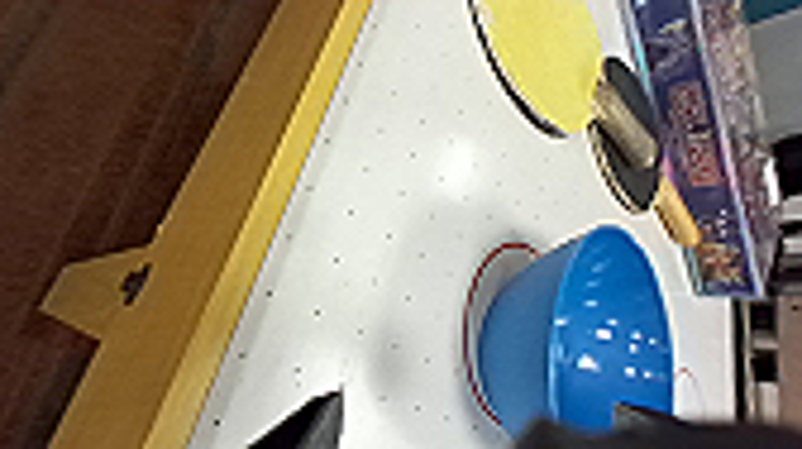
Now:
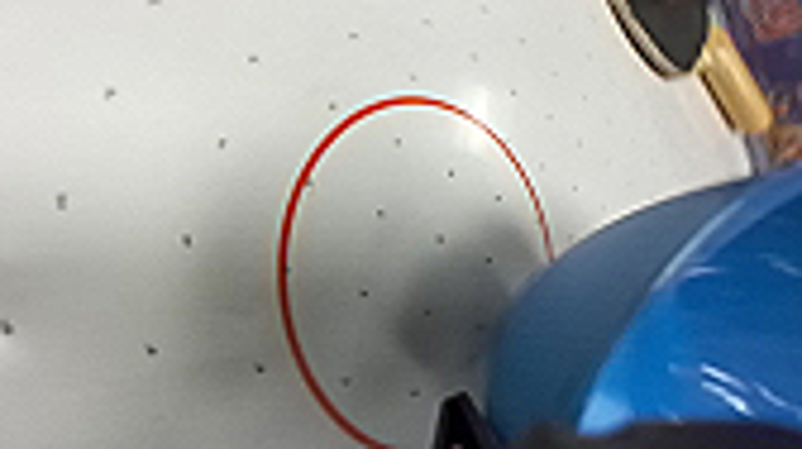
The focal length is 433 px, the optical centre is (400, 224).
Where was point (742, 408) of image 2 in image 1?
hidden
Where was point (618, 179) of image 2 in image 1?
hidden
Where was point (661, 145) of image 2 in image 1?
hidden
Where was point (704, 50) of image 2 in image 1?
[657, 195]
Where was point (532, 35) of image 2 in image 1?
[565, 202]
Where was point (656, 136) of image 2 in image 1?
hidden
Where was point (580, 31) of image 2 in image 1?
[588, 194]
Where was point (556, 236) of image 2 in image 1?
hidden
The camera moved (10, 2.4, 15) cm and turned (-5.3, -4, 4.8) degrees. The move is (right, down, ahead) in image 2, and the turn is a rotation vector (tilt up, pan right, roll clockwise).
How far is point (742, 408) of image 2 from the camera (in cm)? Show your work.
Match in image 1: hidden, so can't triangulate
Depth ≈ 17.0 cm
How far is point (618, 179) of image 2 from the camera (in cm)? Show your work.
Match in image 1: hidden, so can't triangulate
Depth ≈ 23.9 cm
